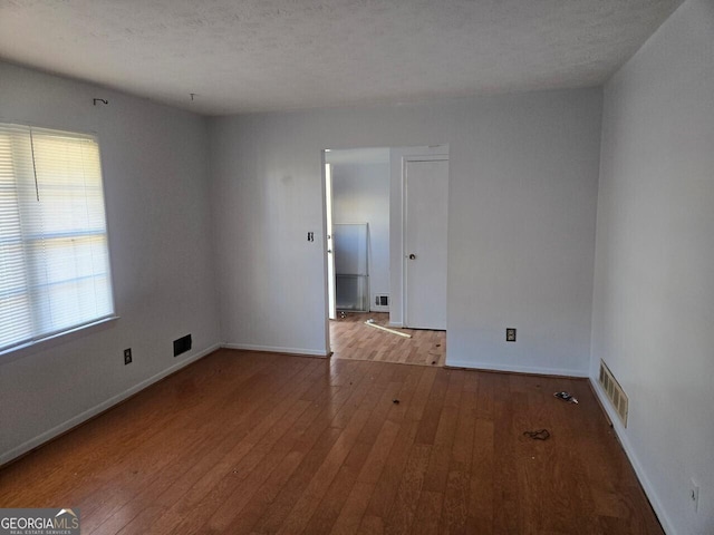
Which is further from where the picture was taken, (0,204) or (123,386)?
(123,386)

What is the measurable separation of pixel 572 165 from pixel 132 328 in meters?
3.58

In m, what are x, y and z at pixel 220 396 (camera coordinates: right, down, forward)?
(-1.04, 0.98, 3.63)

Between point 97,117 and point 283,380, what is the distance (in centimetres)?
238

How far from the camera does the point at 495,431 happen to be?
3002 mm

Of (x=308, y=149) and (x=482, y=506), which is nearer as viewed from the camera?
(x=482, y=506)

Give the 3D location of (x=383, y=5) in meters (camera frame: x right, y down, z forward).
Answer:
(0.10, -1.04, 1.89)

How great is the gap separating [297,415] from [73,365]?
150 centimetres

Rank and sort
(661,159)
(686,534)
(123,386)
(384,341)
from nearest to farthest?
(686,534), (661,159), (123,386), (384,341)

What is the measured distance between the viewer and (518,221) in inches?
149

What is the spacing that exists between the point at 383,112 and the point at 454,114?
59cm

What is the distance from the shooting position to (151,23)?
6.77ft

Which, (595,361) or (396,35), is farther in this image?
(595,361)

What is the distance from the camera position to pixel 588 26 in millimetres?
2197

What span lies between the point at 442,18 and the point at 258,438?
2.54 m

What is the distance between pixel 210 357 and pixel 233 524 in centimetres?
251

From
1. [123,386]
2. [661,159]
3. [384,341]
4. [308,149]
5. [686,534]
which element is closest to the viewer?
[686,534]

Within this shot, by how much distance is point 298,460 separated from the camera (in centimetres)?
270

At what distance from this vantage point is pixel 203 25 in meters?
2.08

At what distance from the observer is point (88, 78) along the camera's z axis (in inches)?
118

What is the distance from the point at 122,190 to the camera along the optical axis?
3.46 meters

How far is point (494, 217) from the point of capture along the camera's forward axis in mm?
3840

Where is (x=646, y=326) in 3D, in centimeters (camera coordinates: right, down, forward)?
(147, 30, 241)
